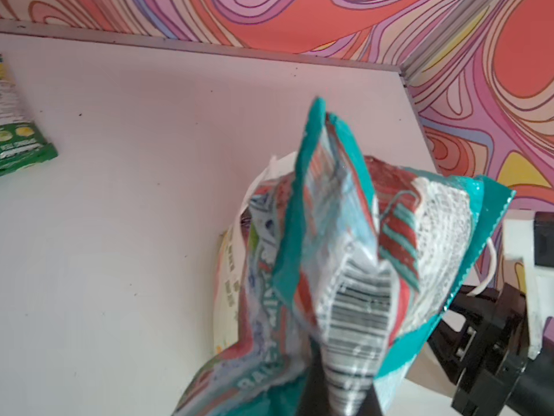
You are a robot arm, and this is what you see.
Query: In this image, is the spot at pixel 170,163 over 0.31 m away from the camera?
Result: yes
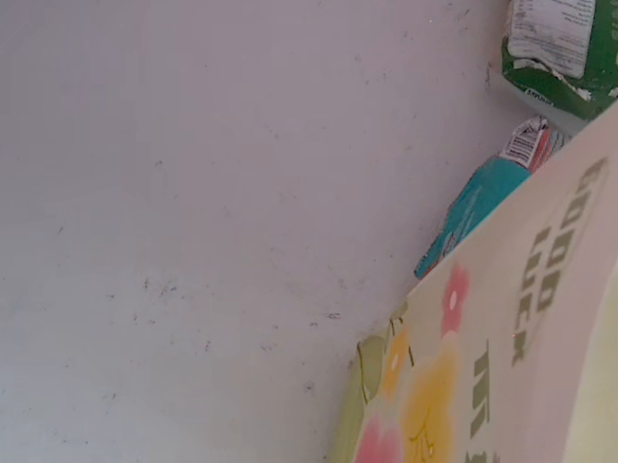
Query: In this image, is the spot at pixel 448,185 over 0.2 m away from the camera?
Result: yes
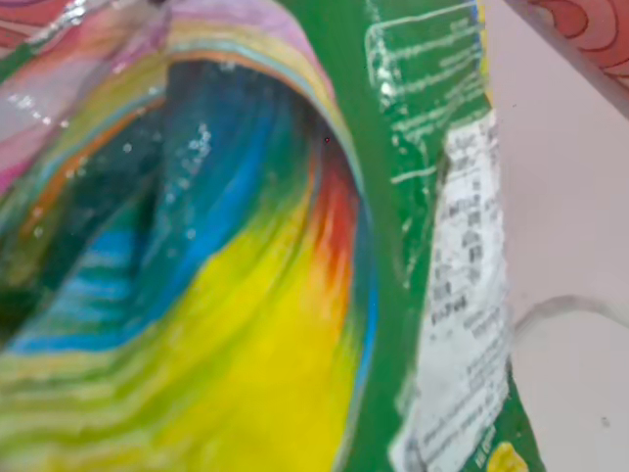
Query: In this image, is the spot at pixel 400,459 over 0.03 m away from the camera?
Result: yes
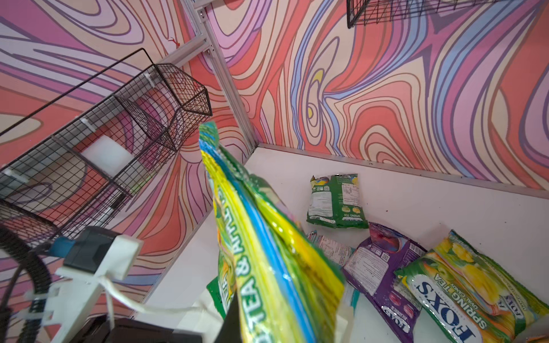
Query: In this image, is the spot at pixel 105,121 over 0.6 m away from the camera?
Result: no
